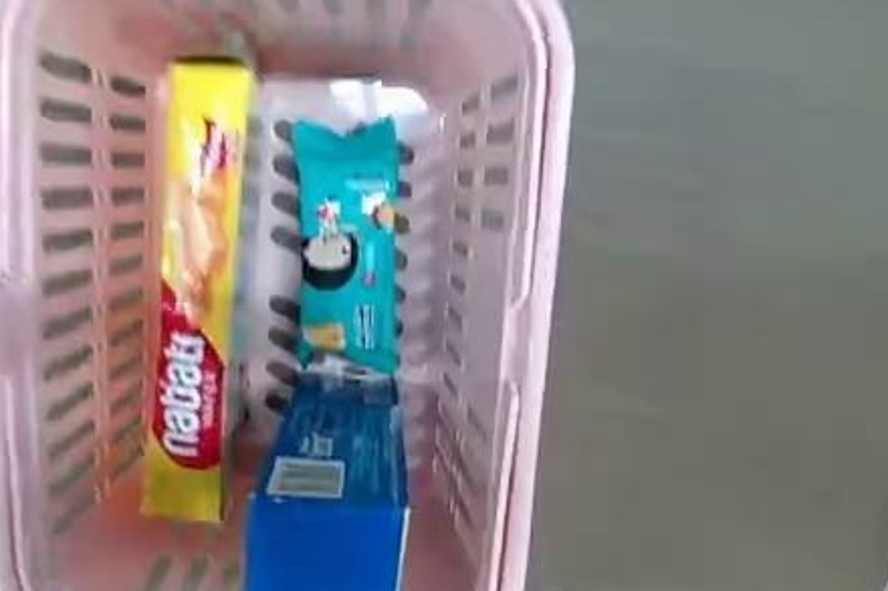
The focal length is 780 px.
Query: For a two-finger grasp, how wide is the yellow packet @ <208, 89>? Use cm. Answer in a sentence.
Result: To fit around the yellow packet @ <208, 89>, the fingers should spread 3.0 cm.
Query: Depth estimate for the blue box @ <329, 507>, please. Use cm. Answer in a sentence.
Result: Looking through the camera, the blue box @ <329, 507> is about 25.8 cm away.
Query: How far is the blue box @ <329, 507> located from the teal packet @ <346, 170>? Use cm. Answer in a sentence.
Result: The teal packet @ <346, 170> lies at a distance from the blue box @ <329, 507> of about 17.8 cm.
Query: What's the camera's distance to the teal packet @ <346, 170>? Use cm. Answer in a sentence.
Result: The distance between the lens and the teal packet @ <346, 170> is 37.4 cm.
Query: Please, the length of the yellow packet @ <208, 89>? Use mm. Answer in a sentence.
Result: The actual length of the yellow packet @ <208, 89> is close to 195 mm.
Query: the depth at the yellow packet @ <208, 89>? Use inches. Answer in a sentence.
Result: In camera coordinates, the yellow packet @ <208, 89> has a depth of 12.2 in.
